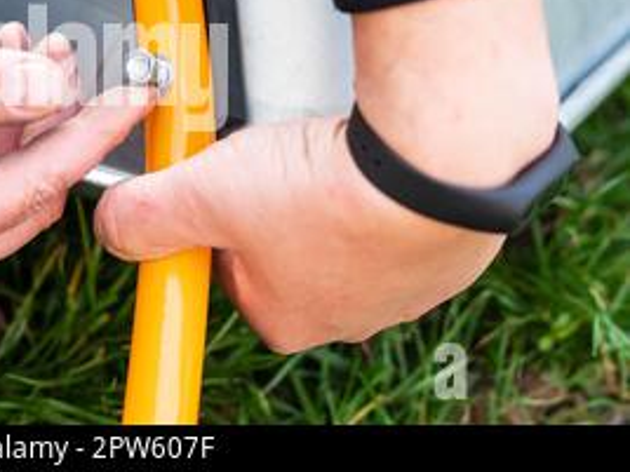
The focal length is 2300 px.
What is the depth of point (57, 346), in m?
1.039
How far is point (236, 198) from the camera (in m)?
0.785
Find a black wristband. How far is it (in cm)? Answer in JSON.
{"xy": [459, 198], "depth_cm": 74.5}
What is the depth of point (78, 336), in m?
1.034
